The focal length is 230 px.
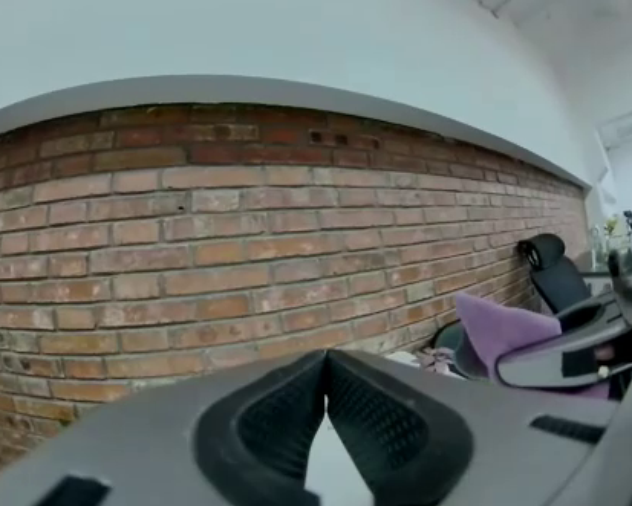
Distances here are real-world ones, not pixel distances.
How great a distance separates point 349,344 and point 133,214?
602 millimetres

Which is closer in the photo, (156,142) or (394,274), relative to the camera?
(156,142)

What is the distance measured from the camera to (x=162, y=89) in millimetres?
364

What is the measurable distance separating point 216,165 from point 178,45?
11.25 inches

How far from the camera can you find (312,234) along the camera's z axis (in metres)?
0.561

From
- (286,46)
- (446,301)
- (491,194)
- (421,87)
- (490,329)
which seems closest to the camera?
(490,329)

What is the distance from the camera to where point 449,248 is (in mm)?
712

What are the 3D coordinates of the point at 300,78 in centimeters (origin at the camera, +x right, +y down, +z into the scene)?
(-3.6, -37.7, 41.8)

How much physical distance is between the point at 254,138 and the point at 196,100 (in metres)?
0.166

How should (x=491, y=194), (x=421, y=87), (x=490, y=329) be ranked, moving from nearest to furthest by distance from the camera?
(x=490, y=329) → (x=421, y=87) → (x=491, y=194)

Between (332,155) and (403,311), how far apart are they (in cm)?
48.8

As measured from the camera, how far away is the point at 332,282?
1.869ft

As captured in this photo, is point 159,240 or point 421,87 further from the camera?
point 421,87

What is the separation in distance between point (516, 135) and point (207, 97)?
46.81 inches

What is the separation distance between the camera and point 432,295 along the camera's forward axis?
2.209 feet

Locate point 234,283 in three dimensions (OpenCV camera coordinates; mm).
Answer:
(-180, 69, 495)

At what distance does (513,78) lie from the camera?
83.2 centimetres

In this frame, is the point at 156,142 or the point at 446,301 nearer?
the point at 156,142

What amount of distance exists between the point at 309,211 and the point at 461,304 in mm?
425

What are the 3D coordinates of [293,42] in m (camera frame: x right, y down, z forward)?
(-0.058, -0.495, 0.415)

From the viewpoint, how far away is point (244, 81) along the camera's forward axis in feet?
1.300

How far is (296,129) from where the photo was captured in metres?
0.560

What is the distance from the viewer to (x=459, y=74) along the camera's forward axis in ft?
2.046
